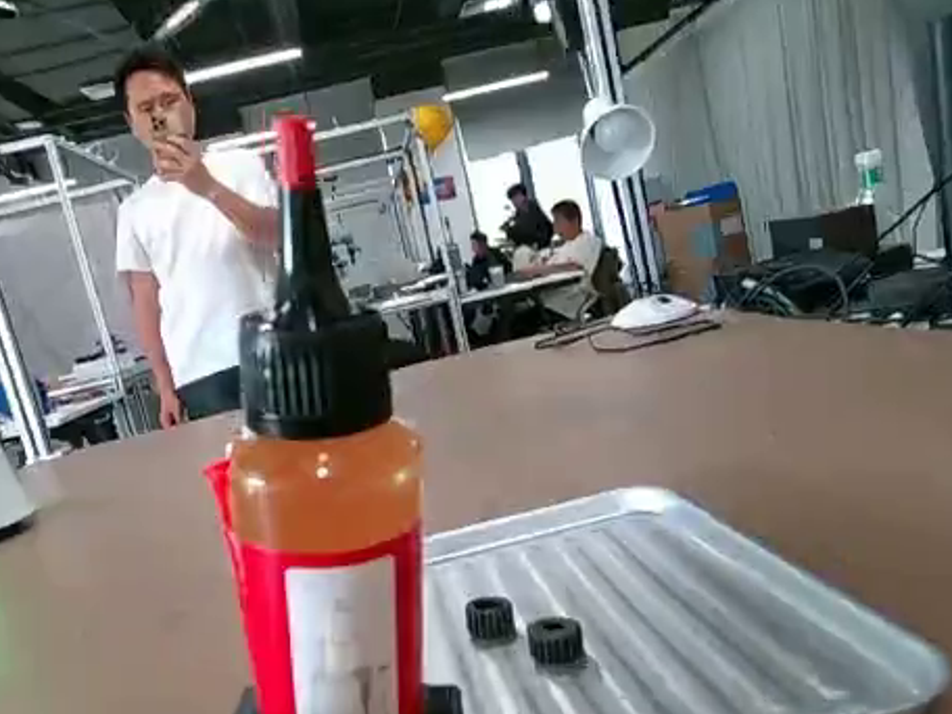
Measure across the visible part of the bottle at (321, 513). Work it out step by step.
Real size ≈ 2.8 cm
Edges: (228, 514), (418, 512)
Apparent size = √((418 - 228)² + (514 - 512)²) = 190 px
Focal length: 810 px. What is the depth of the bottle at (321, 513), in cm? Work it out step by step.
Depth = focal length · real size / apparent size = 810 · 2.8 / 190 = 11.9 cm
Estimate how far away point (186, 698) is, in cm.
37.5
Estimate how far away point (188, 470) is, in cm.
96.9
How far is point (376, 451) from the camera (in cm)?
11.6
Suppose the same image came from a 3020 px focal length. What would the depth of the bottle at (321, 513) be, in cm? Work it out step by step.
Depth = focal length · real size / apparent size = 3020 · 2.8 / 190 = 44.5 cm
